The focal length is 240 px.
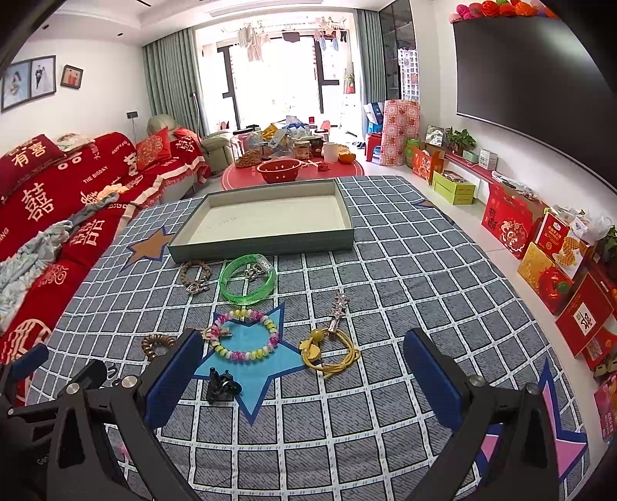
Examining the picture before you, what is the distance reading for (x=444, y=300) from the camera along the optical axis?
0.823 ft

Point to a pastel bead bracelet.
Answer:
(245, 333)

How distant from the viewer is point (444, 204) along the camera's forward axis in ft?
5.354

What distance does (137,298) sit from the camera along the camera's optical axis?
11.80 inches

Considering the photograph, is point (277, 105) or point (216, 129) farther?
point (277, 105)

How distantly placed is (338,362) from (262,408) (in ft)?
0.270

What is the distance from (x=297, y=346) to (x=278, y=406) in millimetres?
66

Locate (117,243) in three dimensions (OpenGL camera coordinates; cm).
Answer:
(-45.1, 5.0, -44.9)

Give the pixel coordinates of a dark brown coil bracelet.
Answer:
[156, 344]

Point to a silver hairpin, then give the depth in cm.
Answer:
(338, 312), 24.8 cm

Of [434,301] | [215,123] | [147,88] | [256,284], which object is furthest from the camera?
[215,123]

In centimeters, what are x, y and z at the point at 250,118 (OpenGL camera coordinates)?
(-103.3, 292.2, -407.4)

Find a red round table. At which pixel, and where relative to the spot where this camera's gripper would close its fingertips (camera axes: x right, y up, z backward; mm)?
(334, 171), offset (145, 452, -876)

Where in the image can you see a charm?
(195, 276)

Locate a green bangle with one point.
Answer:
(247, 282)

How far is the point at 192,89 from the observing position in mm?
2401

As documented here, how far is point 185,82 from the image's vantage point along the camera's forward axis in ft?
7.559

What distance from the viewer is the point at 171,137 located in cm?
207.9

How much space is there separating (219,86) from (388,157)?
3.672m

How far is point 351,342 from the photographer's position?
0.727 ft

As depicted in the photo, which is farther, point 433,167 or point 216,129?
point 216,129

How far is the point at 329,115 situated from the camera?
4.157 m

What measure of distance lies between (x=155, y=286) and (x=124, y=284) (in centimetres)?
8.4
